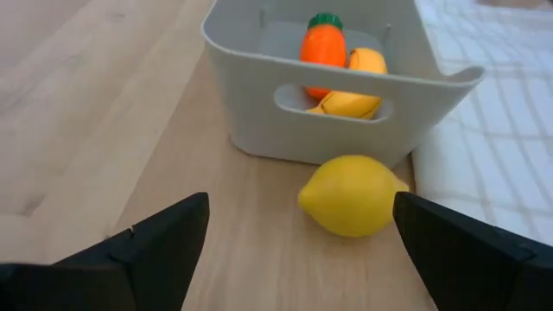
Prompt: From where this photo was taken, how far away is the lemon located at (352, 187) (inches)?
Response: 5.2

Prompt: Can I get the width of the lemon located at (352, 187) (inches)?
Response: 1.7

